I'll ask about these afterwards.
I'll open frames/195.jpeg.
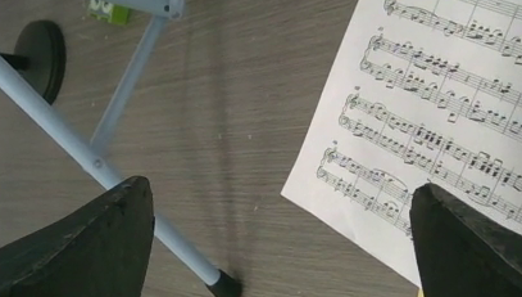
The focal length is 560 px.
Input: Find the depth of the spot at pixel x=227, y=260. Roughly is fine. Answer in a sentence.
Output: Its depth is about 18 inches.
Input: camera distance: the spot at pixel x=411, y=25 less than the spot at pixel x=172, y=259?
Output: Yes
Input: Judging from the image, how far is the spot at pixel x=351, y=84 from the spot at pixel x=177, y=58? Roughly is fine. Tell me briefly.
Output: About 8 inches.
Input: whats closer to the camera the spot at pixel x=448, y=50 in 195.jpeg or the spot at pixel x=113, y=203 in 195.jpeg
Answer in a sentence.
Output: The spot at pixel x=113, y=203 in 195.jpeg is in front.
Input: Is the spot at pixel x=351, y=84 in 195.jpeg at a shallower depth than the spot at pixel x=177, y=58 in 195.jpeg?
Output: Yes
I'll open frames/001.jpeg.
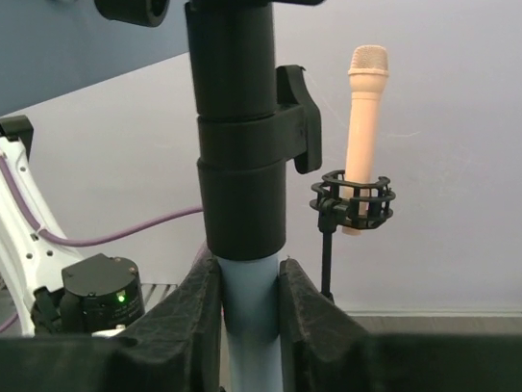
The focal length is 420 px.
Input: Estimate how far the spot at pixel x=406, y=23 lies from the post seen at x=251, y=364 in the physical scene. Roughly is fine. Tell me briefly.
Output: 24 inches
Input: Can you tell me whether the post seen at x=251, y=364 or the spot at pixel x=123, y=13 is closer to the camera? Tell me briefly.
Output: The spot at pixel x=123, y=13.
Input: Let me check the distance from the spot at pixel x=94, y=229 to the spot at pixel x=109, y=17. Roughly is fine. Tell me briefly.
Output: Approximately 30 inches.
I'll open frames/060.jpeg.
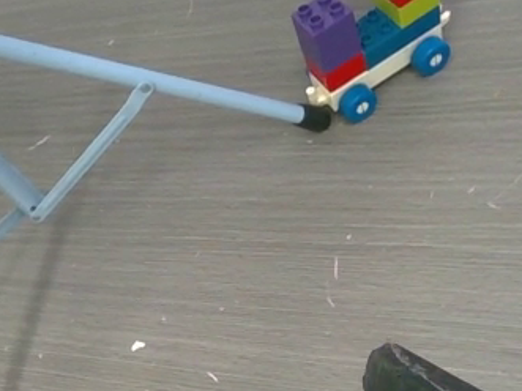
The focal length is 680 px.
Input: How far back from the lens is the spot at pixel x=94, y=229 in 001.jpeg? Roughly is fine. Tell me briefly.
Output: Close to 31 inches.
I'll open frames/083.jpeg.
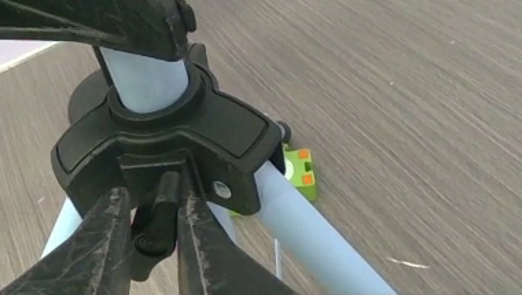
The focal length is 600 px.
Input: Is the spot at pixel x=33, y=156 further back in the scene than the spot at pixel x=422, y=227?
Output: Yes
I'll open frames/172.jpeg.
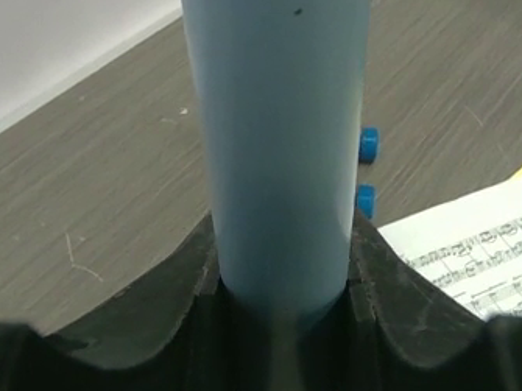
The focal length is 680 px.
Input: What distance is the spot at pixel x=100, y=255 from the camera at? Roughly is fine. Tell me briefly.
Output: 20 inches or so.
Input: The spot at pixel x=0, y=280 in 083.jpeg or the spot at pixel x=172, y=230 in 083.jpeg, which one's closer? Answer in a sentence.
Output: The spot at pixel x=172, y=230 in 083.jpeg is nearer the lens.
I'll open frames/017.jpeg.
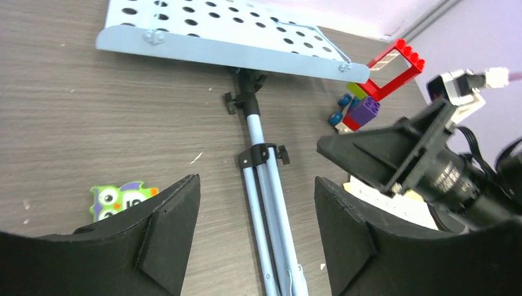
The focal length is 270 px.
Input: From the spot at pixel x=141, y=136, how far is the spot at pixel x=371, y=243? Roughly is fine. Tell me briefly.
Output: approx 13 inches
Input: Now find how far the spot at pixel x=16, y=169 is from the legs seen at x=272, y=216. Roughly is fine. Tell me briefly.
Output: Roughly 11 inches in a straight line.
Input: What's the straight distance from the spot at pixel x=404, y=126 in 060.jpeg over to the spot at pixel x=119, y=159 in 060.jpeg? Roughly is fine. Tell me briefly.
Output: About 9 inches.
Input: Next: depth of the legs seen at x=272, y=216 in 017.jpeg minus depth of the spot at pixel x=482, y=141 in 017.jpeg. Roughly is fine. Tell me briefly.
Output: Around -12 inches, I think.
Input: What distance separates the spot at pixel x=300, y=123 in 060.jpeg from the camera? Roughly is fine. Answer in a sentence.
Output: I'd say 21 inches.
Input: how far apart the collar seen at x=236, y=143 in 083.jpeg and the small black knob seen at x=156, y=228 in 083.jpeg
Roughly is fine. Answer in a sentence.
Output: My estimate is 1 inch.
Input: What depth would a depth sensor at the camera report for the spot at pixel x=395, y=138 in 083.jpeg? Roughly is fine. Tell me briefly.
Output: Close to 19 inches.
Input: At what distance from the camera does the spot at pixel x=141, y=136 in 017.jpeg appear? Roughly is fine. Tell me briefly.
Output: Roughly 14 inches.
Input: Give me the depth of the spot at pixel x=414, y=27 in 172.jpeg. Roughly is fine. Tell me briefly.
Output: About 26 inches.
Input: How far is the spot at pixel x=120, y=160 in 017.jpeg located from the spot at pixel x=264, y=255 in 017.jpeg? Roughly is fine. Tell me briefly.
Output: Approximately 8 inches.
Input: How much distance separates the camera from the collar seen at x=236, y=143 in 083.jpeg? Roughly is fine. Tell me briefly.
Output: Around 6 inches.
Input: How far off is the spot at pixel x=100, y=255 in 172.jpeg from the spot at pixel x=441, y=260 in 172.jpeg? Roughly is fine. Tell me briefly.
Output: About 10 inches apart.
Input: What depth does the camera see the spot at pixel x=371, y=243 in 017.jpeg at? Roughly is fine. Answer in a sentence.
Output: That's 3 inches.
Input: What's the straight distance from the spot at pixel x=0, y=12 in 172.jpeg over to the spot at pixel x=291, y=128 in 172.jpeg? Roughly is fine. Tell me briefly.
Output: Around 22 inches.
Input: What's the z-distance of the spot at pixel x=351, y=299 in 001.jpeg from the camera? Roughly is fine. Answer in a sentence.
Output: I'd say 32 inches.
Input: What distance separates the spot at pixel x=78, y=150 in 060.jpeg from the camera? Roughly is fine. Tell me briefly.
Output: Around 24 inches.
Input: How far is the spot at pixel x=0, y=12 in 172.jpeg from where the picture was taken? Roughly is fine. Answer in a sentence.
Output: That's 22 inches.
